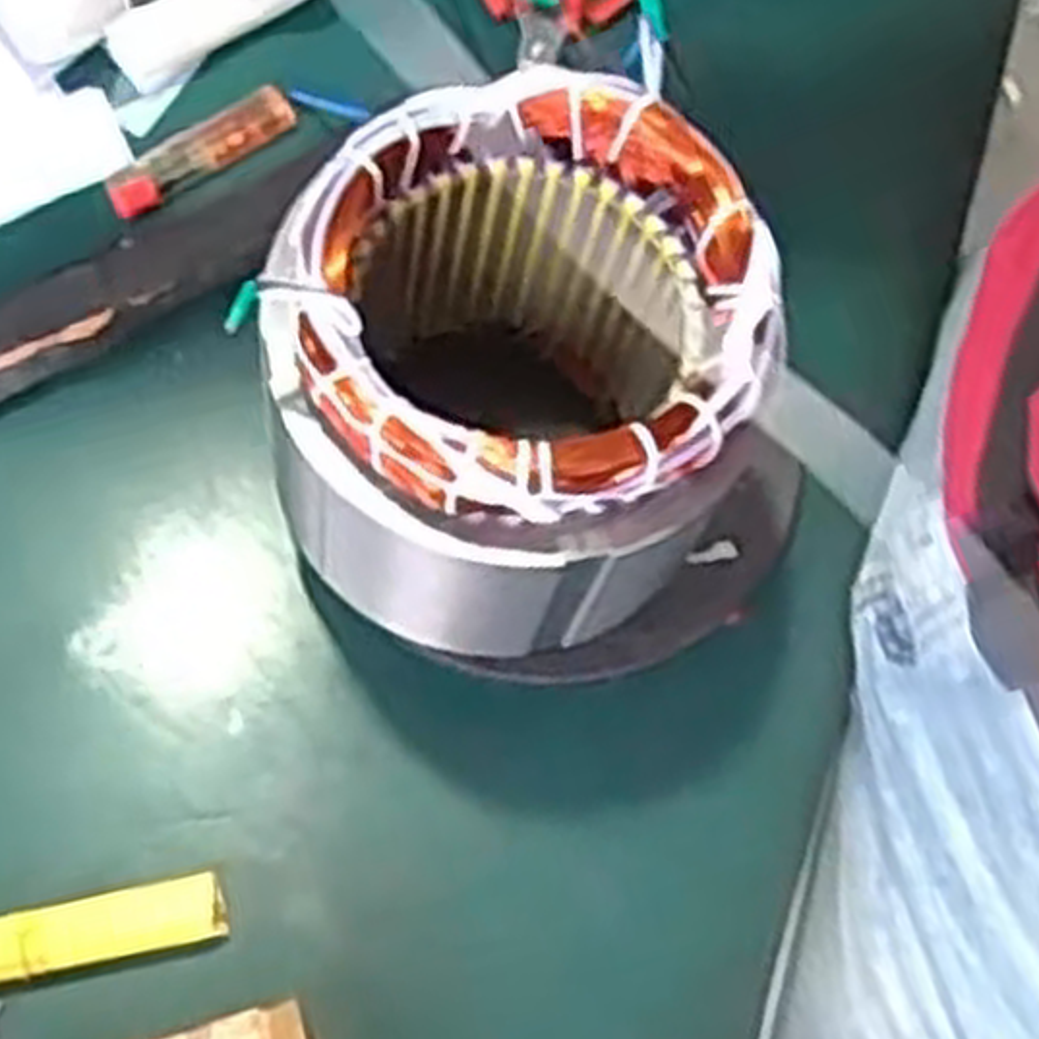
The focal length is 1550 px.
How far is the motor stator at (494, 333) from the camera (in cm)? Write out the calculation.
Opposite edges: (532, 65), (532, 671)
Physical size ≈ 20.4 cm
Apparent size = 671 - 65 = 606 px
Distance from the camera = focal length · physical size / apparent size = 1550 · 20.4 / 606 = 52.2 cm
